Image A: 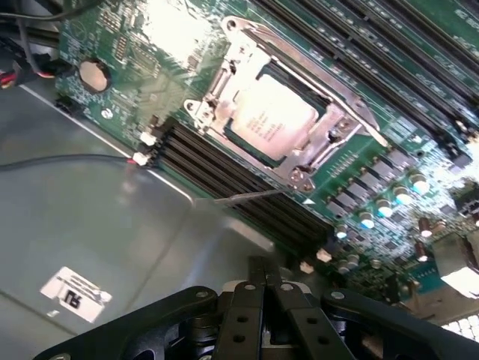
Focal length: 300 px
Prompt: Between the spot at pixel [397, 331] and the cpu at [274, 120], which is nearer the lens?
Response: the spot at pixel [397, 331]

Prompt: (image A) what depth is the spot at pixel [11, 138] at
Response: approx. 188 mm

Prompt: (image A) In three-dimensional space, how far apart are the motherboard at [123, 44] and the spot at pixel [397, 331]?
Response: approx. 201 mm

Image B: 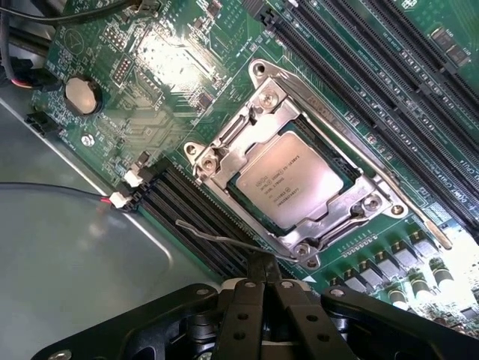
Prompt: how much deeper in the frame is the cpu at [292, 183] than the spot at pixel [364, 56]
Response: approx. 27 mm

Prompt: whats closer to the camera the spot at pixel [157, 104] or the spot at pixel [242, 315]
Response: the spot at pixel [242, 315]

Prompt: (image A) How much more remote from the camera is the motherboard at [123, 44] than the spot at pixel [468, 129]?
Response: approx. 39 mm

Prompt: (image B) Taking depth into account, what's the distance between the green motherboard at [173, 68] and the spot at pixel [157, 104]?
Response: approx. 22 mm

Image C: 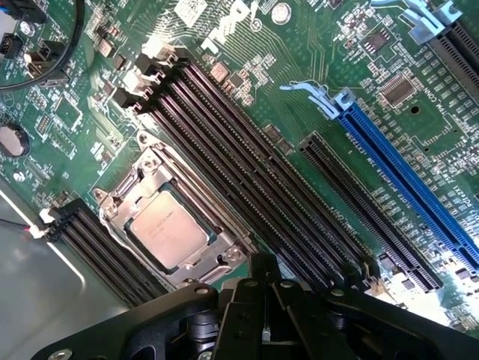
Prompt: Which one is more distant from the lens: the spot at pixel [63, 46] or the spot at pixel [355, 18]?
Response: the spot at pixel [63, 46]

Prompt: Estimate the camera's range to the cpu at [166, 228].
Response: approx. 172 mm

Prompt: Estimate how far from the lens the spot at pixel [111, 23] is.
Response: approx. 147 mm

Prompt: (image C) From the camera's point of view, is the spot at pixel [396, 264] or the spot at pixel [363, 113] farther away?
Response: the spot at pixel [396, 264]

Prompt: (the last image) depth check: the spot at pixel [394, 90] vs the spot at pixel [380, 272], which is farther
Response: the spot at pixel [380, 272]

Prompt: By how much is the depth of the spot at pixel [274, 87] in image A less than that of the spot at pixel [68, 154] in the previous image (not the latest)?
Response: 28 mm

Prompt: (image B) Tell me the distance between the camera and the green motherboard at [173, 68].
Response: approx. 149 mm

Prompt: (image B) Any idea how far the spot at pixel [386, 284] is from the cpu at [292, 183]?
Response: approx. 82 mm

